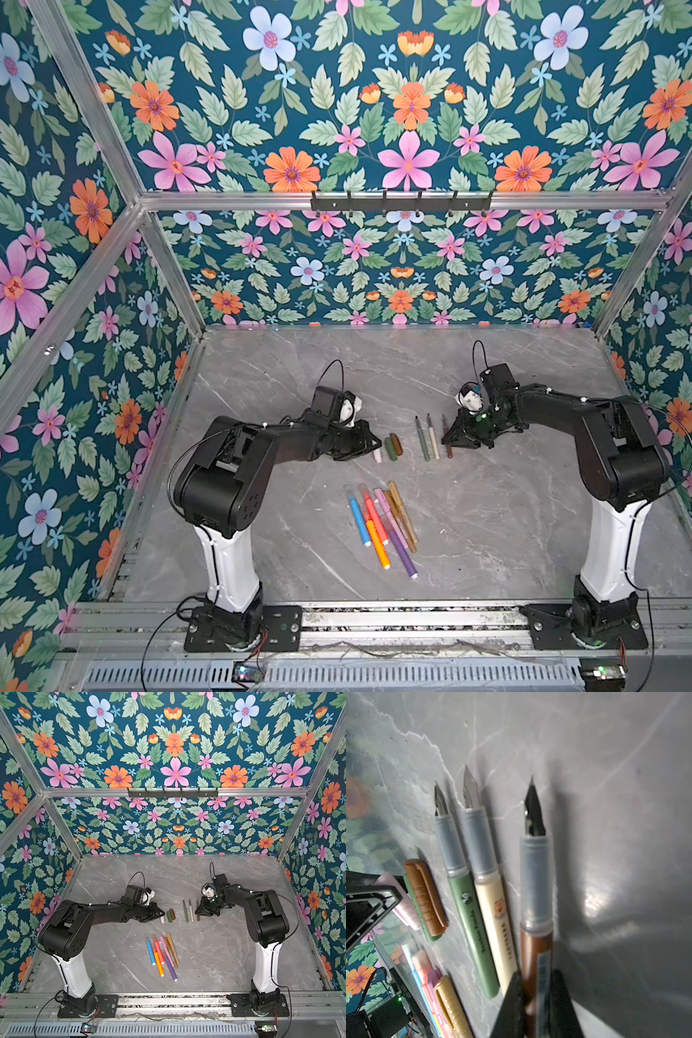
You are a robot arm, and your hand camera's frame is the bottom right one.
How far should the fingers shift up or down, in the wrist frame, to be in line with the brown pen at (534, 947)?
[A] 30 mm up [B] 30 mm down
[A] 30 mm up
